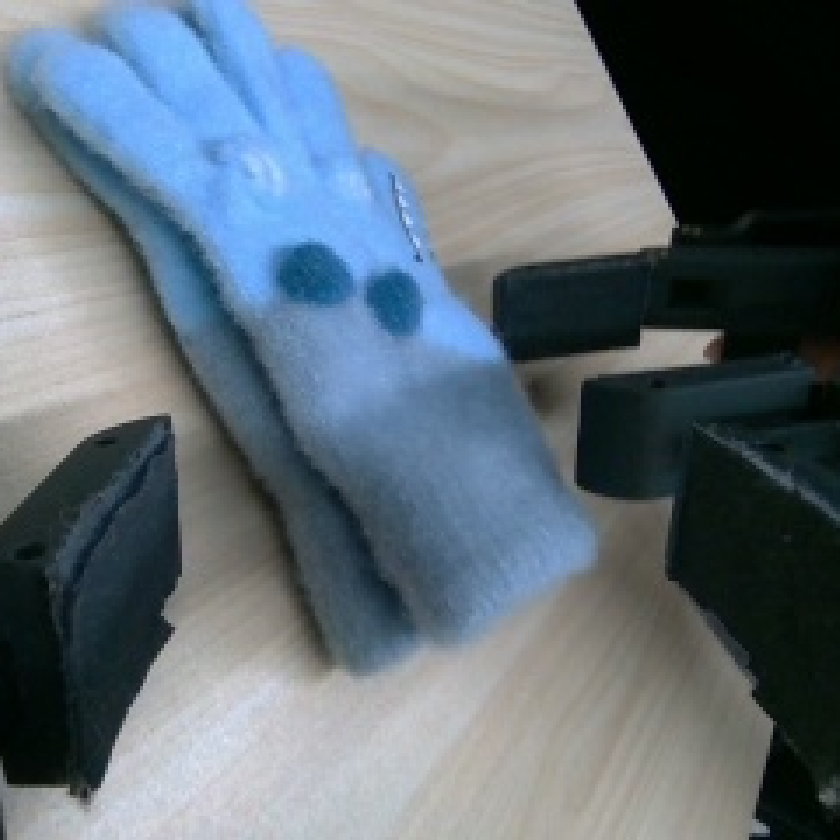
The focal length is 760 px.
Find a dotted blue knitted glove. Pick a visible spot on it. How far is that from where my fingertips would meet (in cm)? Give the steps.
Where the fingertips would meet: at (425, 470), depth ≈ 11.4 cm
Dotted blue knitted glove: at (407, 418), depth ≈ 12.9 cm
Ahead = object depth - fingertip depth = 12.9 - 11.4 = 1.5 cm
Right of the fingertips ≈ -0.2 cm
Down from the fingertips ≈ -0.8 cm
Distance = √(ahead² + right² + down²) = √(1.5² + (-0.2)² + (-0.8)²) = 1.7 cm
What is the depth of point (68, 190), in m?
0.13
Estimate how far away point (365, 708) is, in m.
0.14
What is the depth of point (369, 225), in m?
0.14
